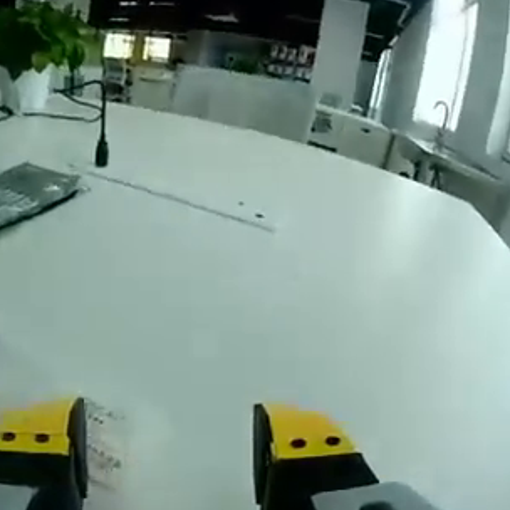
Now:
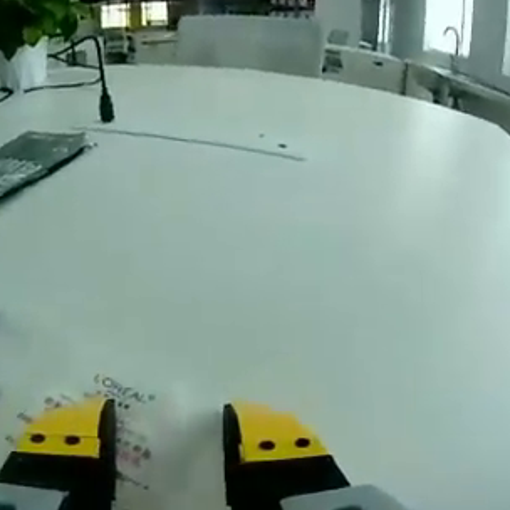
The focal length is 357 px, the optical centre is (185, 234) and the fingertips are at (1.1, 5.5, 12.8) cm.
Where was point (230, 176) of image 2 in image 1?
[210, 241]
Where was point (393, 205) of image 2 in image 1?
[362, 279]
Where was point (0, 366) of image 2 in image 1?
out of view
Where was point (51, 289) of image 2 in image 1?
[41, 323]
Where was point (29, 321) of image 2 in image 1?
[18, 345]
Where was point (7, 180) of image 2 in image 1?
[5, 211]
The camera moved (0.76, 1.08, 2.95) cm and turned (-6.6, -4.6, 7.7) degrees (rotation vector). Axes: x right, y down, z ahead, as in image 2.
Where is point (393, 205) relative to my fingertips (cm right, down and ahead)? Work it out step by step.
Same point in image 1: (362, 279)
Lens distortion: too large to triangulate
Depth ≈ 24.7 cm
Right of the camera ≈ 16.4 cm
Down from the camera ≈ -2.3 cm
From the fingertips = (right, down, depth) - fingertips = (16.4, -2.3, 24.7) - (1.1, 5.5, 12.8) = (15.3, -7.8, 11.9) cm
If I closed now, would that point be between the fingertips? no
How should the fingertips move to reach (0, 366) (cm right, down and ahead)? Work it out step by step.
Same point in image 1: out of view, so can't triangulate
Depth ≈ 13.5 cm
Right of the camera ≈ -8.2 cm
Down from the camera ≈ 5.9 cm
From the fingertips = (right, down, depth) - fingertips = (-8.2, 5.9, 13.5) - (1.1, 5.5, 12.8) = (-9.3, 0.4, 0.7) cm
If I closed now, would that point be between the fingertips? no
